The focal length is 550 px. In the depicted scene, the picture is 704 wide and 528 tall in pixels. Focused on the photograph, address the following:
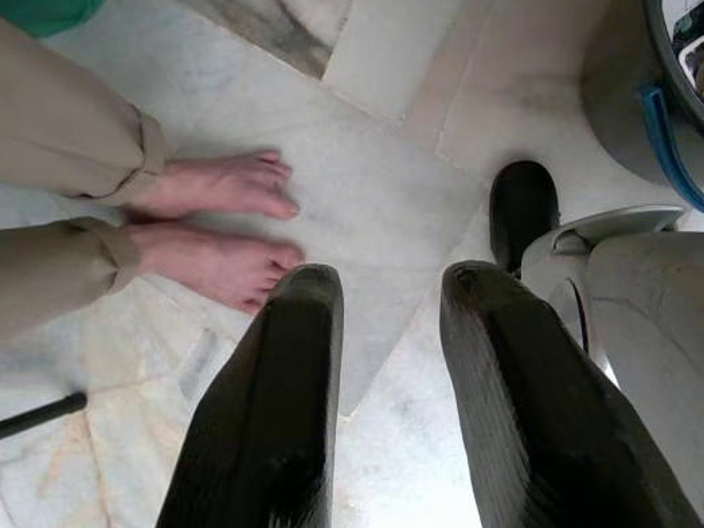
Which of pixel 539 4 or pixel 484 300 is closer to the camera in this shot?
pixel 484 300

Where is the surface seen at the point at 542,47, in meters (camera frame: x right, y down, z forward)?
(0.209, -0.239, 0.582)

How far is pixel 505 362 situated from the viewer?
0.221 ft

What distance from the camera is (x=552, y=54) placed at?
0.581 meters

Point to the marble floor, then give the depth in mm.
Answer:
[363, 203], 632 mm

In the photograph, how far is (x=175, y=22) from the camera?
650mm

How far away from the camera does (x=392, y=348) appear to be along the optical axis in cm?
63.9

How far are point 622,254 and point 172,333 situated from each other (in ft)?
1.887

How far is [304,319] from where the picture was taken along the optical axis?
2.85 inches

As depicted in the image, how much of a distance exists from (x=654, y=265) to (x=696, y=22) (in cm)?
29.4

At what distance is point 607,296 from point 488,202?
1.257 feet

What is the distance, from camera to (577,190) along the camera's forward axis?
0.593 m

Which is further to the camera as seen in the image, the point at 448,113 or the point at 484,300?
the point at 448,113

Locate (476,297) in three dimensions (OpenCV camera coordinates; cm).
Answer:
(1.9, 0.5, 8.2)

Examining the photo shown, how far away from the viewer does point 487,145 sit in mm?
603

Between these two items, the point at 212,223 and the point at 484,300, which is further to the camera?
the point at 212,223

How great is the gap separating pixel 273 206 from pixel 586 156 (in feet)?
1.160

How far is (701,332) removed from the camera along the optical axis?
16.1 centimetres
